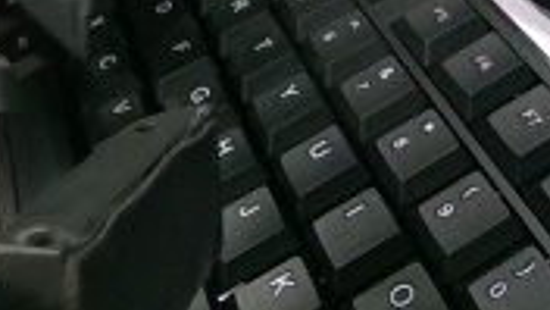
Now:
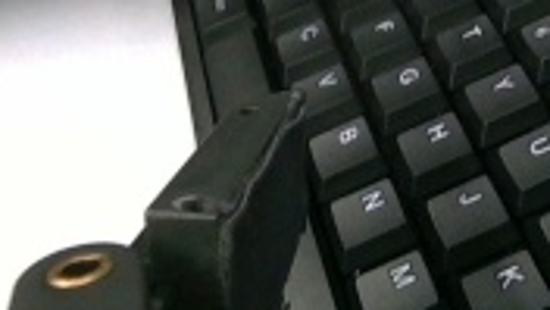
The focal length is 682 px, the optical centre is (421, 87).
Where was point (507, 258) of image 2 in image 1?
[280, 266]
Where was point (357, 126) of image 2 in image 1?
hidden
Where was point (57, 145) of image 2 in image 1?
out of view
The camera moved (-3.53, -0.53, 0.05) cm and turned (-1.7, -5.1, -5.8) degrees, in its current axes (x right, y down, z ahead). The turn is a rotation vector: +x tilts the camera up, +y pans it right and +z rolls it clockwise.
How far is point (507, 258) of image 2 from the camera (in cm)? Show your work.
Match in image 1: (280, 266)
Lens distortion: small
Without the rotation = (280, 266) rotated by (1.7, 5.1, 5.8) degrees = (327, 230)
Parallax in x = 327 − 507 = -180 px
Pixels from centre = 327 − 421 = -94 px
Depth = (focal length × move right − pixels from centre × move ahead) ÷ parallax = (682 × (-3.53) − (-94) × 0.05) ÷ (-180) = (-2407.46 − (-4.7)) ÷ (-180) = -2402.76 ÷ (-180) = 13.3 cm
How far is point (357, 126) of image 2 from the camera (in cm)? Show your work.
Match in image 1: hidden, so can't triangulate
Estimated depth ≈ 16.1 cm
